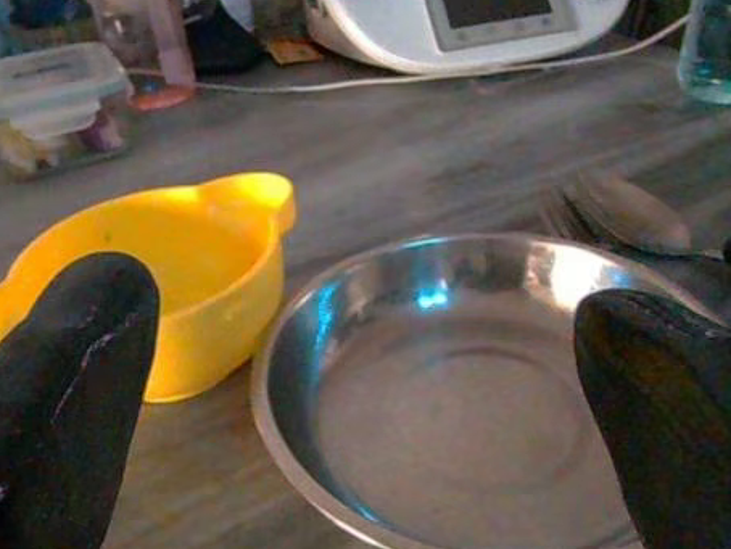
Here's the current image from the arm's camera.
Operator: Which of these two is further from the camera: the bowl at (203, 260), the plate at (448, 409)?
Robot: The bowl, it's more distant.
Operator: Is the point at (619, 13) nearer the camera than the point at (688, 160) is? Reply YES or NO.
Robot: NO
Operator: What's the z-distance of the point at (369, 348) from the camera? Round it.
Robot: Approximately 26 cm.
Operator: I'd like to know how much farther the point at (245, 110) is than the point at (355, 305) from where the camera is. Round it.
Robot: Close to 27 cm.
